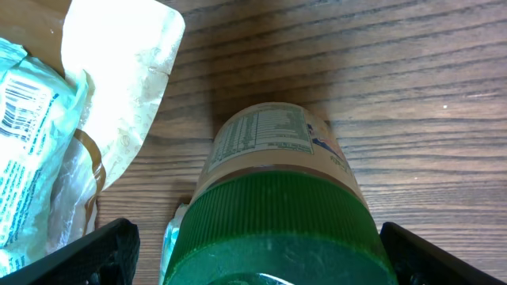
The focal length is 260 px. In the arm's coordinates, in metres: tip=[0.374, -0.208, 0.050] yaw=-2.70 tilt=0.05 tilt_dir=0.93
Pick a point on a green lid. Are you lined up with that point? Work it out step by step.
Green lid: at (277, 224)
Going straight down, the gripper lands at: (257, 157)
Error right in the picture ≈ 0.007 m
Error up in the picture ≈ 0.027 m (as if seen from straight overhead; perspective puts the point's pixel below the landing spot)
Picture right, in the arm's axes = (cos(yaw), sin(yaw)) = (cos(-2.70), sin(-2.70)) = (-0.904, -0.427)
Picture up, in the arm's axes = (-sin(yaw), cos(yaw)) = (0.427, -0.904)
Move = error right × picture right + error up × picture up = 0.007 × (-0.904, -0.427) + 0.027 × (0.427, -0.904) = (0.005, -0.027) m
Goal = tip + move = (0.374, -0.208) + (0.005, -0.027) = (0.379, -0.235) m
Length of the move = √(0.005² + (-0.027)²) = 0.027 m
Lined up (within 0.02 m)? 0.027 ≥ 0.02, so no
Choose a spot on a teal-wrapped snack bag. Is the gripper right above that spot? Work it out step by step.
Teal-wrapped snack bag: at (41, 103)
Going straight down, the gripper lands at: (257, 157)
Error right in the picture ≈ -0.089 m
Error up in the picture ≈ 0.039 m
Picture right, in the arm's axes = (cos(yaw), sin(yaw)) = (cos(-2.70), sin(-2.70)) = (-0.904, -0.427)
Picture up, in the arm's axes = (-sin(yaw), cos(yaw)) = (0.427, -0.904)
Move = error right × picture right + error up × picture up = -0.089 × (-0.904, -0.427) + 0.039 × (0.427, -0.904) = (0.097, 0.003) m
Goal = tip + move = (0.374, -0.208) + (0.097, 0.003) = (0.471, -0.205) m
Length of the move = √(0.097² + 0.003²) = 0.097 m
Lined up (within 0.02 m)? 0.097 ≥ 0.02, so no
